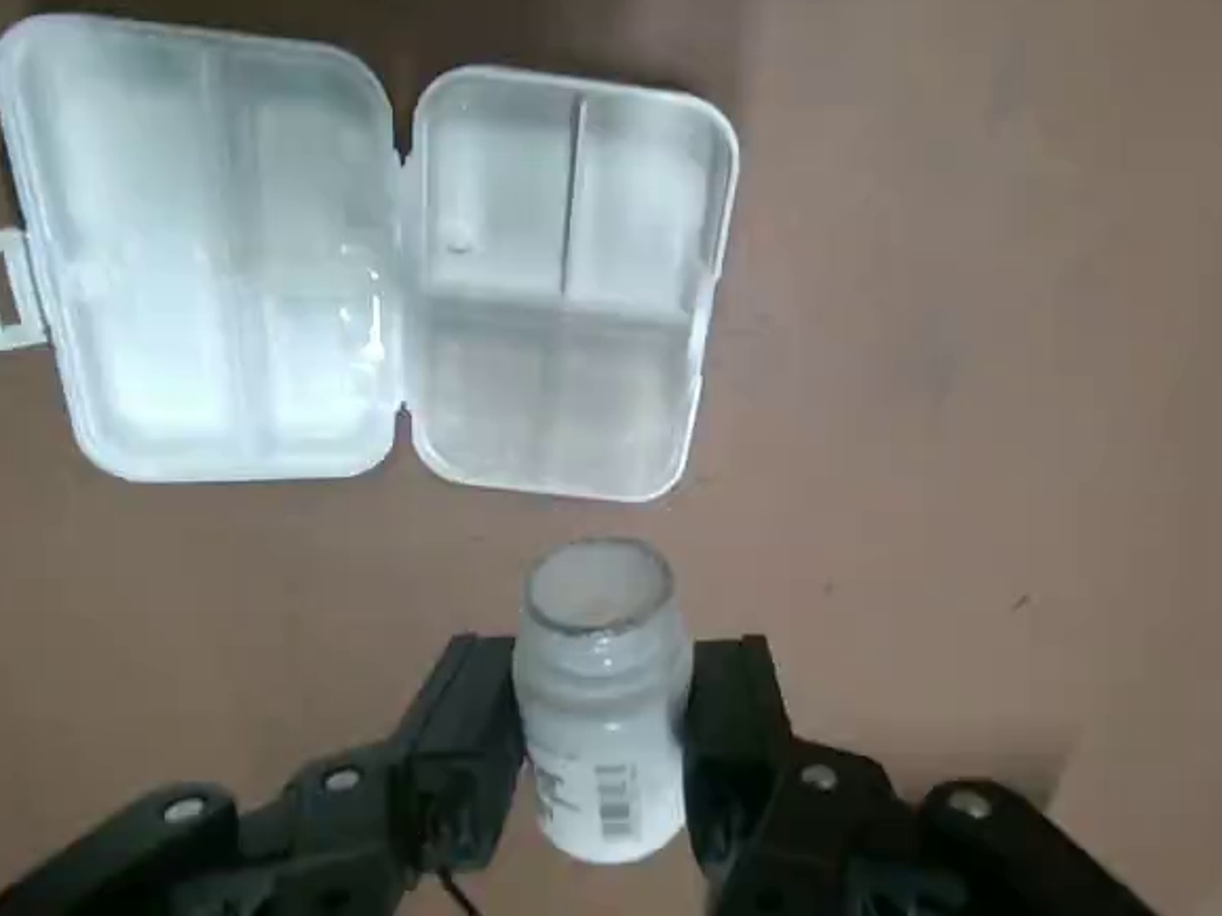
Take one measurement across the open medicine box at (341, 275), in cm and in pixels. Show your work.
Physical size ≈ 15.4 cm
Edge pixels: (4, 234), (708, 321)
Apparent size = √((708 - 4)² + (321 - 234)²) = 709 px
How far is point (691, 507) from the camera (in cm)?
26.5
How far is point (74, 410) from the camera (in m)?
0.195
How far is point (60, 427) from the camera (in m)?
0.222
